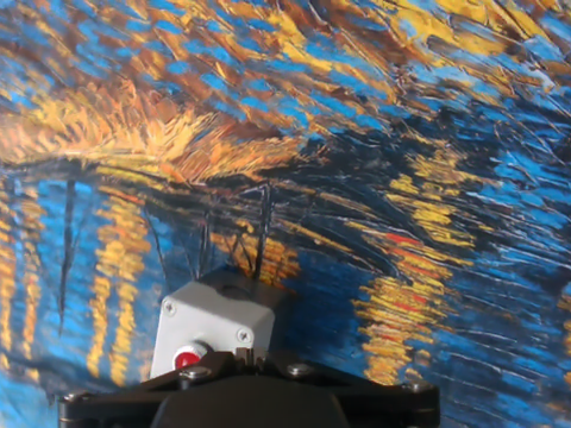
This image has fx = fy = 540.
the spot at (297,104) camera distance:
16.0 in
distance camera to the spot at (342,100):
15.5 in
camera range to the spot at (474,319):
15.6 in
